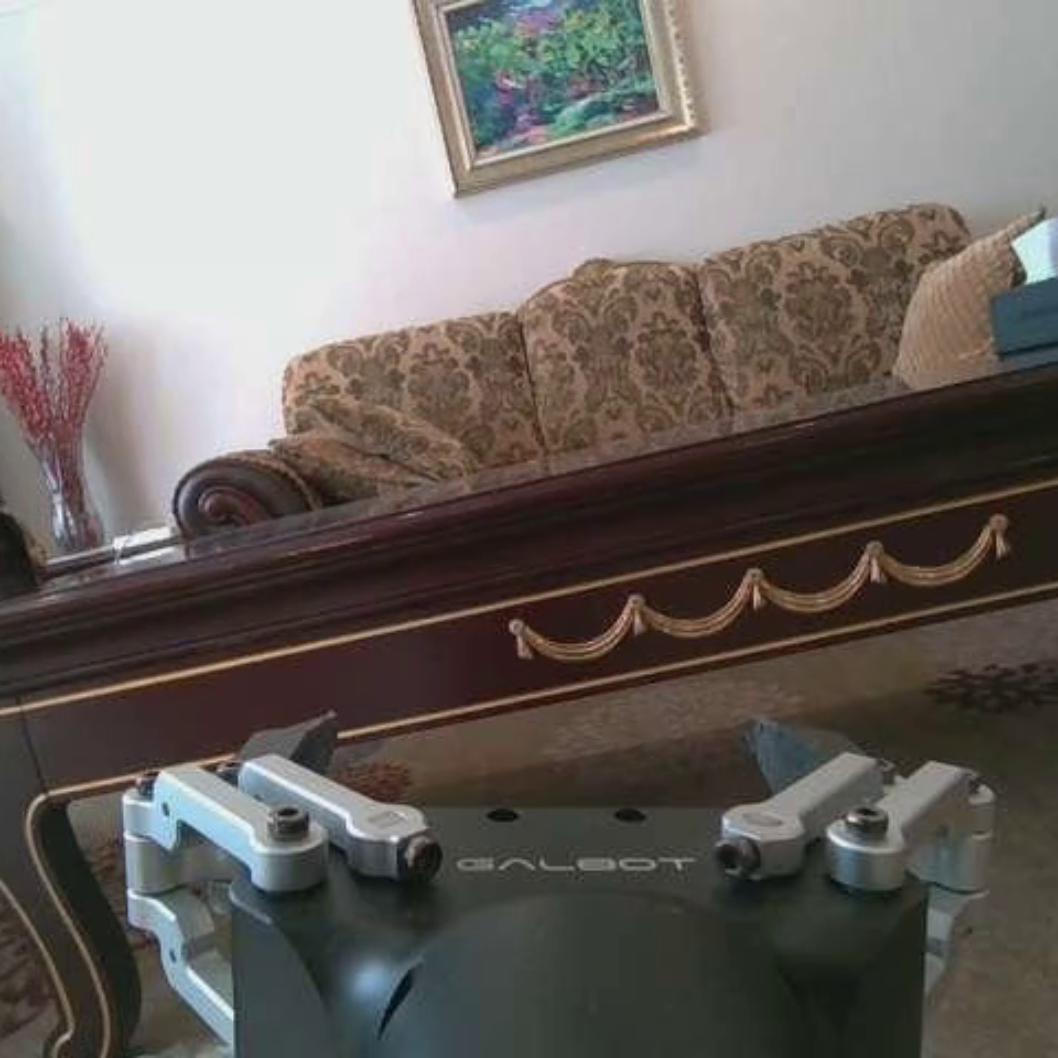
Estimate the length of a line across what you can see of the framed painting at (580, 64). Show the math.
Actual size ≈ 77.7 cm
Edge pixels: (437, 97), (682, 42)
Size in the image = √((682 - 437)² + (97 - 42)²) = 251 px
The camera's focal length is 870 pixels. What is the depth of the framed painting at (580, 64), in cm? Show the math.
Depth = focal length × actual size / size in the image = 870 × 77.7 / 251 = 269.3 cm
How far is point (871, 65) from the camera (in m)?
2.626
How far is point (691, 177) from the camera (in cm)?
270.9
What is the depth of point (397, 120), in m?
2.749
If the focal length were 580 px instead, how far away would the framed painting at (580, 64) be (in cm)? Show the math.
Depth = focal length × actual size / size in the image = 580 × 77.7 / 251 = 179.5 cm
